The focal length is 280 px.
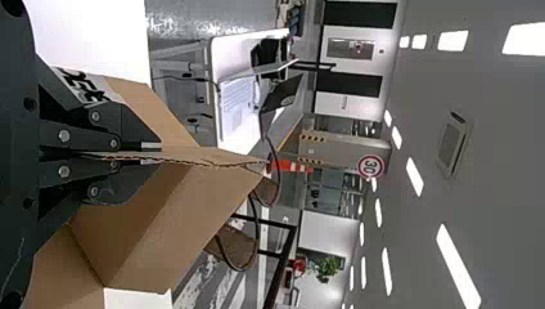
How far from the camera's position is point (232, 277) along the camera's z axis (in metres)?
3.887

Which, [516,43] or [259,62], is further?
[516,43]

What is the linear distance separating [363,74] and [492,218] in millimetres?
7178

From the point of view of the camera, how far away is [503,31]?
2.956 meters

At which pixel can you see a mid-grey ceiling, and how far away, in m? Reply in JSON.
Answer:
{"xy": [501, 193], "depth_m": 2.583}

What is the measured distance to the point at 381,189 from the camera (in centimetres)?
800.7

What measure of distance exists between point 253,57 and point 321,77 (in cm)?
856.0

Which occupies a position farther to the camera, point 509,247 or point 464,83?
point 464,83

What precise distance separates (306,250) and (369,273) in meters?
3.470

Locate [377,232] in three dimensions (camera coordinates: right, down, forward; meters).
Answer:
(2.905, 2.213, 7.734)

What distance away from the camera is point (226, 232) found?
1.833 metres

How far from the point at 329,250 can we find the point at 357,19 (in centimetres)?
827.7

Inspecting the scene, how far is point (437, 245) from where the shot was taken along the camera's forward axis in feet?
12.410

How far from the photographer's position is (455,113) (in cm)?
377.8

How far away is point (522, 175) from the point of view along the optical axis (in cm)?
234.7

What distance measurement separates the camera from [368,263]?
831.2 cm

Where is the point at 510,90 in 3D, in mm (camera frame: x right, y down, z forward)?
(2298, -602, 2663)

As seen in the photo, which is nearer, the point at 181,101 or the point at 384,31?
the point at 181,101
